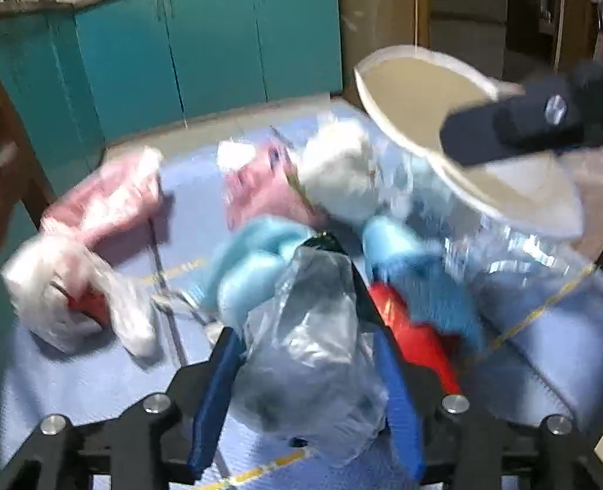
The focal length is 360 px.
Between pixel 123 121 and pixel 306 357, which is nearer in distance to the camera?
pixel 306 357

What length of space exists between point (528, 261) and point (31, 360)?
0.33 metres

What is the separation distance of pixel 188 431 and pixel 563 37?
13.339 feet

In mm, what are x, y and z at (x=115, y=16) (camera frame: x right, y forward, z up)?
(-818, 1197, 1007)

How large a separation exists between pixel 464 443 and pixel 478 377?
0.366ft

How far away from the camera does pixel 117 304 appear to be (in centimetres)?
18.8

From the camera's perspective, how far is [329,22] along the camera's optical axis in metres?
1.51

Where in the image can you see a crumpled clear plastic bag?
(308, 356)

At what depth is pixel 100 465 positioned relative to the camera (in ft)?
0.20

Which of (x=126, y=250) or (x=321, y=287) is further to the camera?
(x=126, y=250)

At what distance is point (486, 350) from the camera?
0.544 ft

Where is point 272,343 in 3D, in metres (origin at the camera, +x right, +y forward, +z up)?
(-0.009, 0.107, -0.030)

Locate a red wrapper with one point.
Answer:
[413,333]

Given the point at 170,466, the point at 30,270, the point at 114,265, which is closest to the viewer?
the point at 170,466

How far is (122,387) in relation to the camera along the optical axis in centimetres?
16.6

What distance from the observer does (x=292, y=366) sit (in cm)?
10.4

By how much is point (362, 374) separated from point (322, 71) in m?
1.81

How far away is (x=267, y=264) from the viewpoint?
163 millimetres

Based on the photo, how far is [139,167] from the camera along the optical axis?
0.891ft
